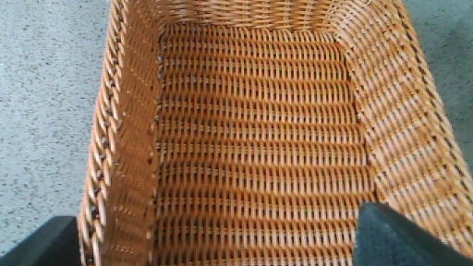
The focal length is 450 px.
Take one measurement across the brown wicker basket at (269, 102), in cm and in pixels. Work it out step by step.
Physical span ~ 24.1 cm
Opposite edges: (90, 156), (463, 160)
Span in the image = sqrt((463 - 90)**2 + (160 - 156)**2) = 373 px
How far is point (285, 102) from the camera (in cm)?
38.2
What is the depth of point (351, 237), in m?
0.320
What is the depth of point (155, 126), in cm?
35.3
